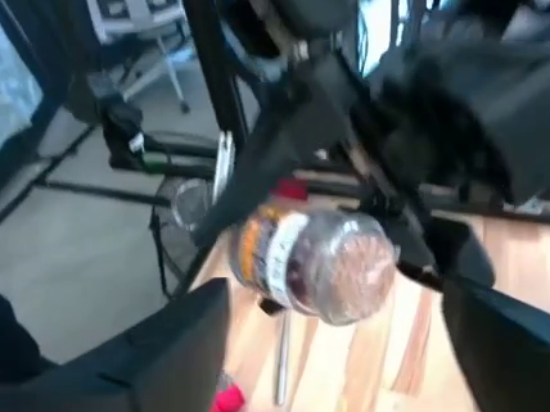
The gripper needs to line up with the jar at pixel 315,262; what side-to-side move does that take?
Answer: left 0.8 cm
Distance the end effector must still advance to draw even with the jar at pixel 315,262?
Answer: around 2.9 cm
